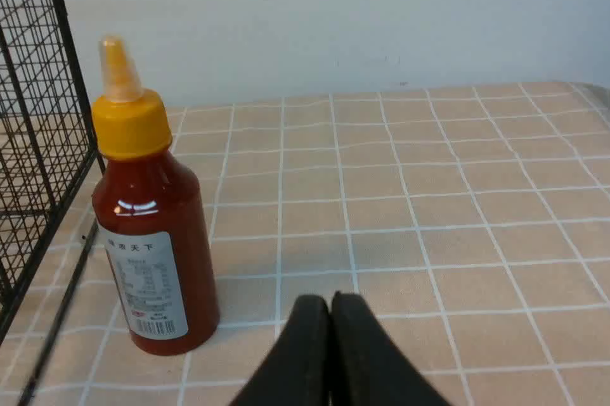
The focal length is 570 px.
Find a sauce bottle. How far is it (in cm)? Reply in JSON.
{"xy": [148, 205], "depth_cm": 26.2}
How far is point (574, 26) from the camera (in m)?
0.566
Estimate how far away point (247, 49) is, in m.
0.569
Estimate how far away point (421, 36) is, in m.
0.567
